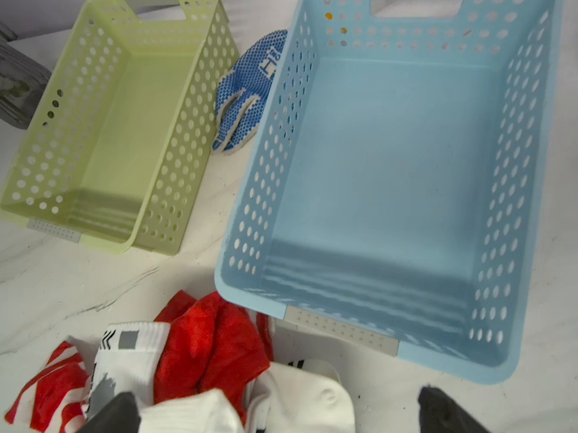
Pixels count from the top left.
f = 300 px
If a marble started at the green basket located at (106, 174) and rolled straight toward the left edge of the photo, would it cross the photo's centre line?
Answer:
No
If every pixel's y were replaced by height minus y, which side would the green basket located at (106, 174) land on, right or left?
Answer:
Left
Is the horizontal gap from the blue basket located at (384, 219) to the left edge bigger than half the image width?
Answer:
Yes
